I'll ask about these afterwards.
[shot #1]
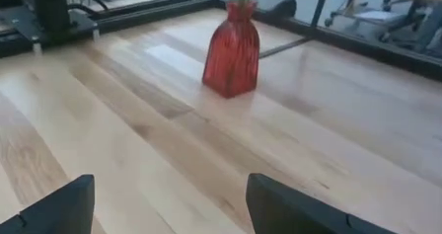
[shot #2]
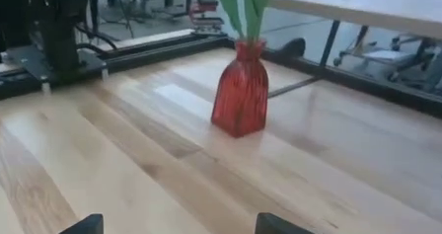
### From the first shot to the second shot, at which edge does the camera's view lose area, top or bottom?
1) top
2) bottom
2

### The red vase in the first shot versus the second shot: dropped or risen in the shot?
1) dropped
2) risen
2

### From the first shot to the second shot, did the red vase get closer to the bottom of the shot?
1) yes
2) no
1

